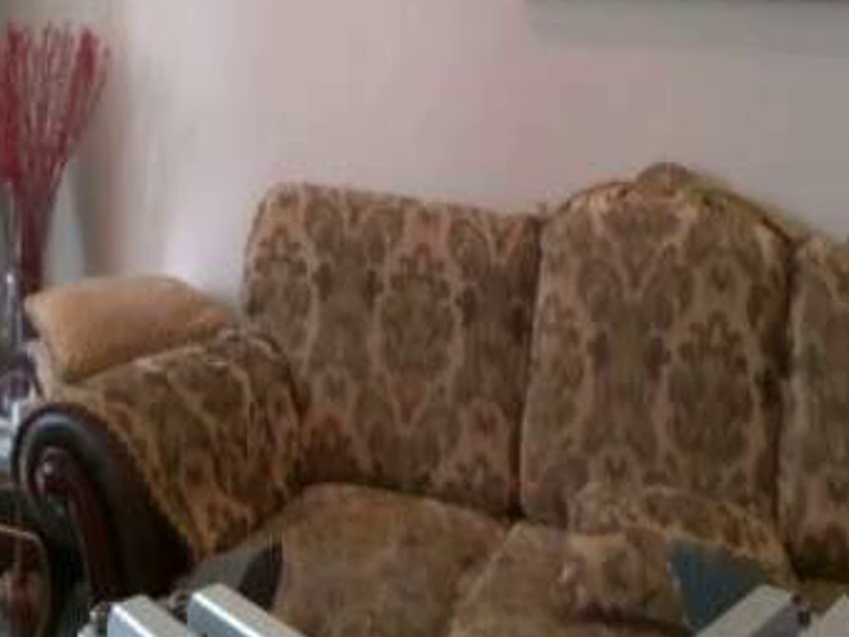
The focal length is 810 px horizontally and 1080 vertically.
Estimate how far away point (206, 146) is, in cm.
241.2
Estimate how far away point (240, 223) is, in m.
2.402
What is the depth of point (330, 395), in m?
1.951
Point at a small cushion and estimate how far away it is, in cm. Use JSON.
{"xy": [96, 325], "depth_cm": 198.5}
